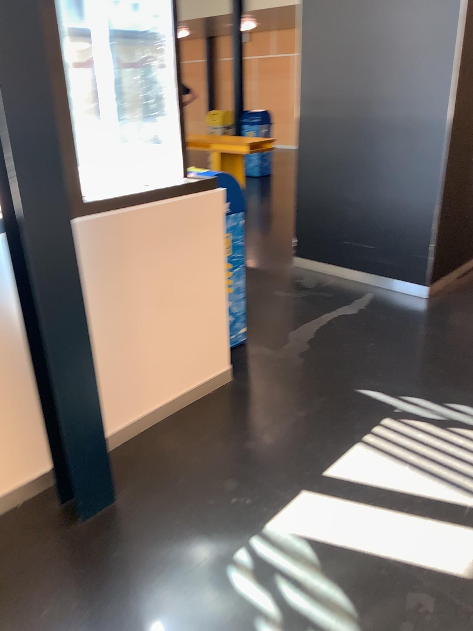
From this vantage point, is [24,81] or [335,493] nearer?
[24,81]

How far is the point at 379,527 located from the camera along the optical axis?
191 centimetres

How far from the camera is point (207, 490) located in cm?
212

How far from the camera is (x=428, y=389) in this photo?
2.75 meters

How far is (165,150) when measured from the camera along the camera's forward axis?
7.90ft

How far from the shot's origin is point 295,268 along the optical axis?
4496 mm

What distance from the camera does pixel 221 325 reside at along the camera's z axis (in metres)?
2.89

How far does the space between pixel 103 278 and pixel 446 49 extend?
261 centimetres

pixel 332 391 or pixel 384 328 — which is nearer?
pixel 332 391

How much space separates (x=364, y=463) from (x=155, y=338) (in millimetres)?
1092

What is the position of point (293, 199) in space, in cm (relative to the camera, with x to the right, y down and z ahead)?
(49, -92, 442)

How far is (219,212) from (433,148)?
1.69 meters

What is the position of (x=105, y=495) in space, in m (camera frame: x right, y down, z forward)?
(-0.51, 0.74, 2.06)

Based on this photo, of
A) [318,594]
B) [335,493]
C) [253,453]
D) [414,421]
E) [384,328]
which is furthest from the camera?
[384,328]

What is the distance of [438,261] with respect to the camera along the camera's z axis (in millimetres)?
3770

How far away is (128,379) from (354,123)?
2575 mm

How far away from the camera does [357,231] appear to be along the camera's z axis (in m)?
4.08

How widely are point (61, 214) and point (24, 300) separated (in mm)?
302

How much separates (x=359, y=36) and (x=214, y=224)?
1.97 meters

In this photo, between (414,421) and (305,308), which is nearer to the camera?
(414,421)

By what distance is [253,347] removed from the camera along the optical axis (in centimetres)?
327

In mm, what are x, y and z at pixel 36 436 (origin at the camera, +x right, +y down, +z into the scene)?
(-760, 489, 2000)

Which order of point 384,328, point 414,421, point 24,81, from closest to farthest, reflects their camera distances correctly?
1. point 24,81
2. point 414,421
3. point 384,328
